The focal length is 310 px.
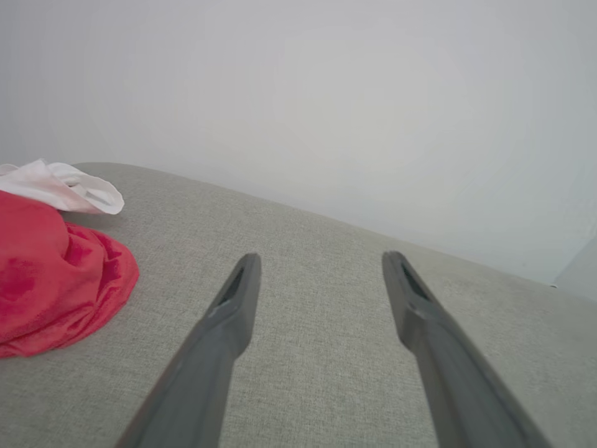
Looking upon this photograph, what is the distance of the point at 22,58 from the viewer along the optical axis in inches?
19.69

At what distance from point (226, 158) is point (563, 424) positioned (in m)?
0.571

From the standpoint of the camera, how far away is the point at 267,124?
20.99 inches

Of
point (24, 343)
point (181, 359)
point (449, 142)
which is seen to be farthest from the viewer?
point (449, 142)

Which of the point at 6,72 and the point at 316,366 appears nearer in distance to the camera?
the point at 316,366

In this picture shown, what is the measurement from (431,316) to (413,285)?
0.043ft

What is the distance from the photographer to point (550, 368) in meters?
0.286

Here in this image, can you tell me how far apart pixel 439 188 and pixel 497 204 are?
13.4 centimetres

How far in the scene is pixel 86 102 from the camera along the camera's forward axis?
0.534 metres

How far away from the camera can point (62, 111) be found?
543 mm

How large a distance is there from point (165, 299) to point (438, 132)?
50.0 cm

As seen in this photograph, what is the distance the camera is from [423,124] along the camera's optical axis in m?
0.519

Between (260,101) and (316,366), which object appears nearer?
(316,366)

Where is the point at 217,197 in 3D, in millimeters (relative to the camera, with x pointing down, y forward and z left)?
(-37, 428, 110)

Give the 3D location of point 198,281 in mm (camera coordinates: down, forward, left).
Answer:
(52, 287, 91)

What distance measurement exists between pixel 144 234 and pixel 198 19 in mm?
345

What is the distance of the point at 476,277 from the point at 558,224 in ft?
1.307

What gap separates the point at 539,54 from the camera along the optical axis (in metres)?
0.455

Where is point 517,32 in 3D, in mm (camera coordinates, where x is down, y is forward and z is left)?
(-308, 442, -350)

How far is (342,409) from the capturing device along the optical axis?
21.7 cm

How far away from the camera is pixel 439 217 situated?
0.609m

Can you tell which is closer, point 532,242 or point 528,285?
point 528,285

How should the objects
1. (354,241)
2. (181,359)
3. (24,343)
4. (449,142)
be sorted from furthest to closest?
(449,142)
(354,241)
(24,343)
(181,359)
